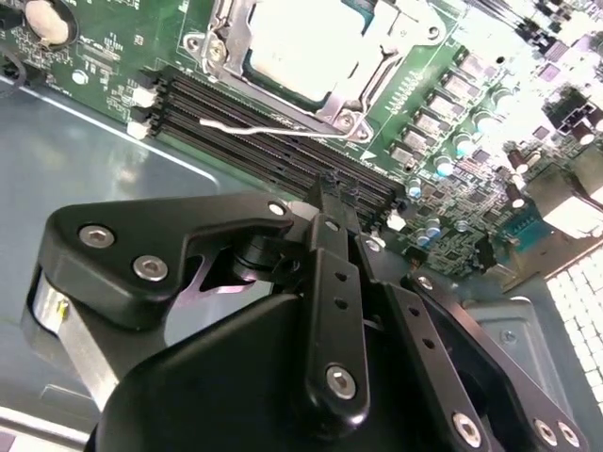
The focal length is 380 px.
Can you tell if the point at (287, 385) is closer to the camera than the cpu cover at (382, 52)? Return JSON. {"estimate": true}
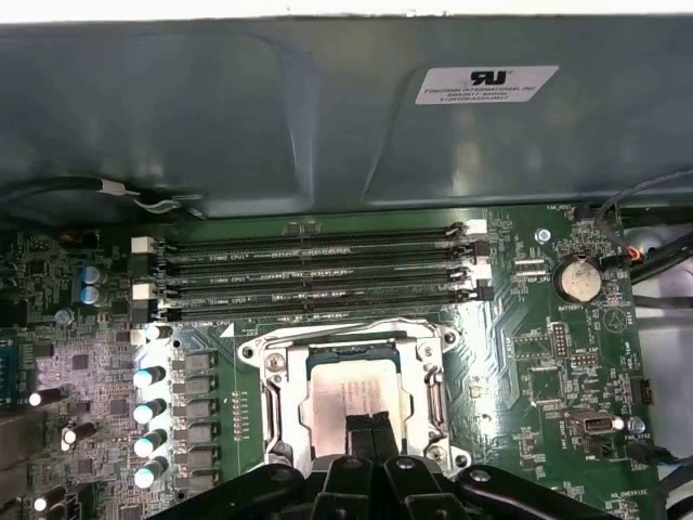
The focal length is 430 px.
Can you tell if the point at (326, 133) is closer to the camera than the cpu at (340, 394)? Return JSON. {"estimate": true}
